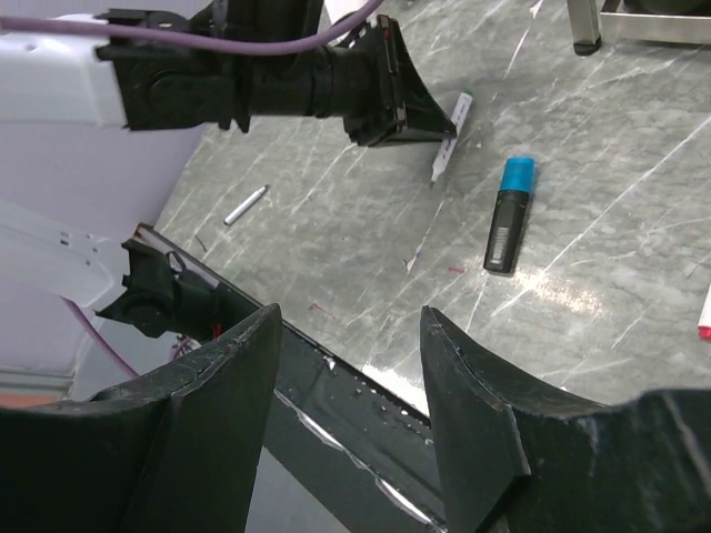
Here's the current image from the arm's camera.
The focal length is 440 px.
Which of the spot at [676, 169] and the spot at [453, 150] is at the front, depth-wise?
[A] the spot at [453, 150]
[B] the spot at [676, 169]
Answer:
B
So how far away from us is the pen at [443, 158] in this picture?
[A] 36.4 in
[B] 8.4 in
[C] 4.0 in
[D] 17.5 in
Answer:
D
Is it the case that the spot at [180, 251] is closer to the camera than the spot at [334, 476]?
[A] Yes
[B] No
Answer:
B
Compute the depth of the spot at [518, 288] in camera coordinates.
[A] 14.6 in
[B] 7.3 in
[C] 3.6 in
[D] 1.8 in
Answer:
A
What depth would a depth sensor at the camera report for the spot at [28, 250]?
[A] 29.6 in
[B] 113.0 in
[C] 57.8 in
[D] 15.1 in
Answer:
D
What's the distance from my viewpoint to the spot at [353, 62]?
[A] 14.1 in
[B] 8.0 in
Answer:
A
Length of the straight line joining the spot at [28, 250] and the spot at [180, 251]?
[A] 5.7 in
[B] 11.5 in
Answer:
B
